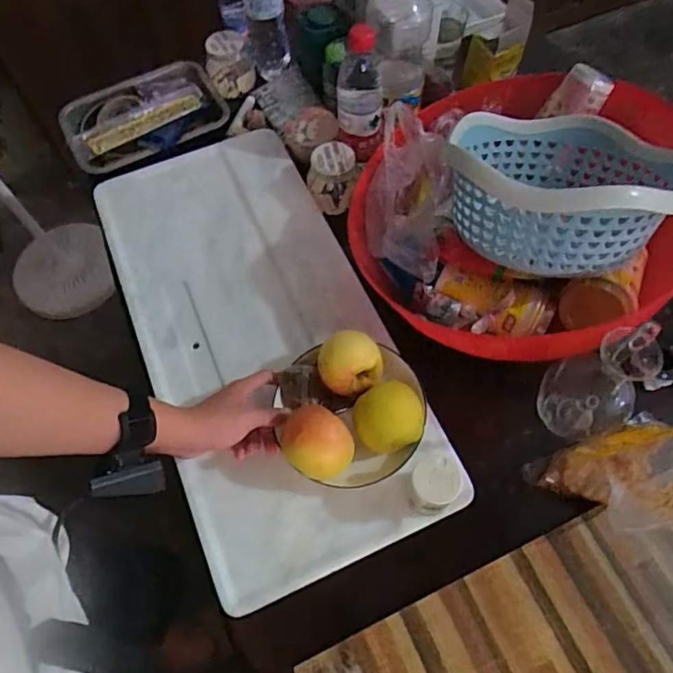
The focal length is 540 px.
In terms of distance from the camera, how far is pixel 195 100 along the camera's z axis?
2.990ft

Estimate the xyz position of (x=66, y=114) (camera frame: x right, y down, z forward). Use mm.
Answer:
(-450, -371, 895)

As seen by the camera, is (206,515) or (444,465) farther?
(206,515)

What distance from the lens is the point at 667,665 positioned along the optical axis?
0.528 metres

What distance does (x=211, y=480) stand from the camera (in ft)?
2.018

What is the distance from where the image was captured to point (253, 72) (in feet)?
3.026

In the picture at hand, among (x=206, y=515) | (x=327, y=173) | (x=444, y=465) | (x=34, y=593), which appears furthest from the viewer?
(x=327, y=173)

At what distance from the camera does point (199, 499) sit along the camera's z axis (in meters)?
0.604

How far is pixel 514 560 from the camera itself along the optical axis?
0.576m

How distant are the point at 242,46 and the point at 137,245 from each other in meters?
0.390

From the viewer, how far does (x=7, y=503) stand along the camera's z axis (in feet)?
1.547

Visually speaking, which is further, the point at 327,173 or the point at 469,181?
the point at 327,173

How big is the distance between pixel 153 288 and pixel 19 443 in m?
0.352

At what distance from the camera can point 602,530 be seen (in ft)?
1.897

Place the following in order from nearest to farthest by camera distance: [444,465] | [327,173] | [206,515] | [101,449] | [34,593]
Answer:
[34,593] < [101,449] < [444,465] < [206,515] < [327,173]

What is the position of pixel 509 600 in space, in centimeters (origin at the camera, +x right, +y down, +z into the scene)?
(18.0, 27.5, 55.8)

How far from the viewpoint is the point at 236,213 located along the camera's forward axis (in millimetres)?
786

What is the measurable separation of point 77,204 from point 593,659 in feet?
5.490

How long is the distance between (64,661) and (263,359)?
375 millimetres

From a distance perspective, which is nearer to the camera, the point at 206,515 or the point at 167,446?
the point at 167,446

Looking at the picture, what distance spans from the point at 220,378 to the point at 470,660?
0.422m

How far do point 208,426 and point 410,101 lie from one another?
1.785 ft

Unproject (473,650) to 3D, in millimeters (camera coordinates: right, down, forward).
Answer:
(138, 316, 539)
